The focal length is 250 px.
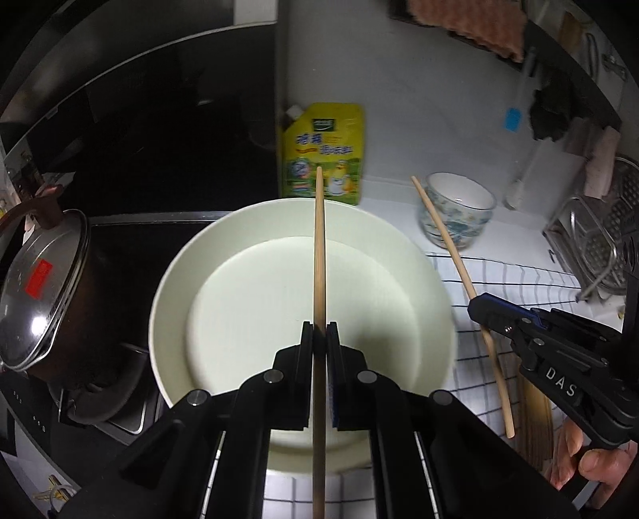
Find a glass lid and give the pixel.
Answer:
(36,288)

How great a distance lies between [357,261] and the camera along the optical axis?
1.020ft

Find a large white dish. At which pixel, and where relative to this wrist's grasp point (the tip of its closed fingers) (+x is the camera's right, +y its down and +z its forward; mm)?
(431, 280), offset (120, -21, 110)

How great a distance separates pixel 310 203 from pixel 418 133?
228 mm

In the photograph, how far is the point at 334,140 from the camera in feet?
1.126

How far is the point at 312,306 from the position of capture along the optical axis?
0.886ft

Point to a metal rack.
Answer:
(599, 240)

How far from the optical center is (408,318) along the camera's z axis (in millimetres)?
267

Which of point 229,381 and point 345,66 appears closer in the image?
point 229,381

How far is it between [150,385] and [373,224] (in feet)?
1.056

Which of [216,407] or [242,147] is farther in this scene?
[242,147]

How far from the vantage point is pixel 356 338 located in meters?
0.251

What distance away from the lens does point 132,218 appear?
1.219 ft

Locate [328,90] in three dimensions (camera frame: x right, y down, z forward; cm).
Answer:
(1.4, -26.2, 29.2)

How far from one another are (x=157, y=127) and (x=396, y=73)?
0.354 m

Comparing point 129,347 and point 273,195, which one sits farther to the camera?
point 273,195

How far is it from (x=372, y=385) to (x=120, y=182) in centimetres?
49.1

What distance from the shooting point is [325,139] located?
342mm

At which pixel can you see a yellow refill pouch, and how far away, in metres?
[324,152], 0.353 metres

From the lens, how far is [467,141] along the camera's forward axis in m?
0.330

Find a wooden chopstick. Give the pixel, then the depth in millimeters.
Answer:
(318, 248), 146 millimeters

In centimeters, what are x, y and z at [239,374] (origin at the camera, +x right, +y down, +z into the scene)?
(-7.9, 10.6, 21.7)
